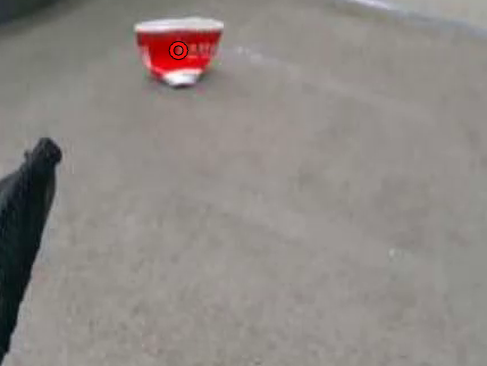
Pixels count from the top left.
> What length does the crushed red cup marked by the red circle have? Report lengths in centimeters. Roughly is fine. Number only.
14
